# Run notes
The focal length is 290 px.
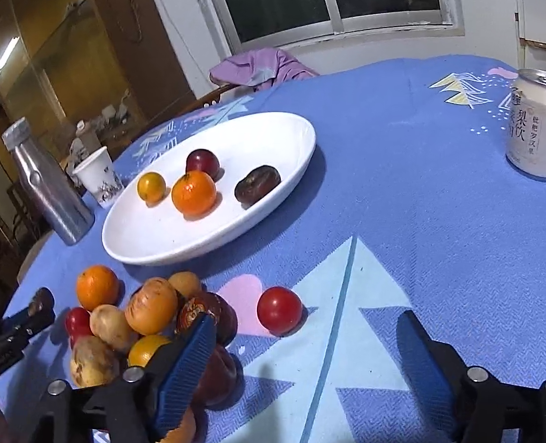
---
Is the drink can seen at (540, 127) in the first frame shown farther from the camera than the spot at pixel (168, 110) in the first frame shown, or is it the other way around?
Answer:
The spot at pixel (168, 110) in the first frame shown
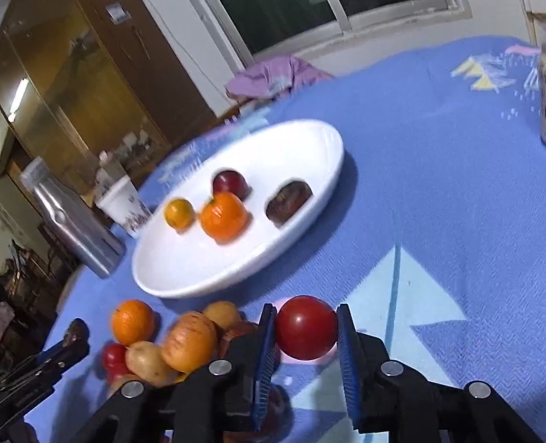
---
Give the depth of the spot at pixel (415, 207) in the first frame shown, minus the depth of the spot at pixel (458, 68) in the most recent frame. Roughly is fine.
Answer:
-13cm
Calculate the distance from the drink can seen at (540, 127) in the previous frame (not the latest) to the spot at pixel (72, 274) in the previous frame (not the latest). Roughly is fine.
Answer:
54cm
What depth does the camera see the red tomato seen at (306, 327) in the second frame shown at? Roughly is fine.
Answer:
11cm
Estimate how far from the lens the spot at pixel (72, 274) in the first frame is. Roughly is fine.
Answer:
33cm
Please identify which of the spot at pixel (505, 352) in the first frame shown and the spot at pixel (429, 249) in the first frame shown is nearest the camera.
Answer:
The spot at pixel (505, 352) in the first frame shown
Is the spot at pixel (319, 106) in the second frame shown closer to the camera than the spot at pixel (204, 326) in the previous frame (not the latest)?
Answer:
Nope
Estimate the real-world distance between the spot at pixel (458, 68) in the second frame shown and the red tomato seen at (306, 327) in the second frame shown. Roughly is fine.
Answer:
45cm
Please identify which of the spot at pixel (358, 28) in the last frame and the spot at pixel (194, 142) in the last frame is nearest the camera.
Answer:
The spot at pixel (194, 142) in the last frame
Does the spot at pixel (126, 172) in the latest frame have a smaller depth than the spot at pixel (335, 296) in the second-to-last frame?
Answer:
Nope
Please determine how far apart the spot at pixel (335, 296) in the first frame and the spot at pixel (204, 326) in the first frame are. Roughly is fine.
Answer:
10cm
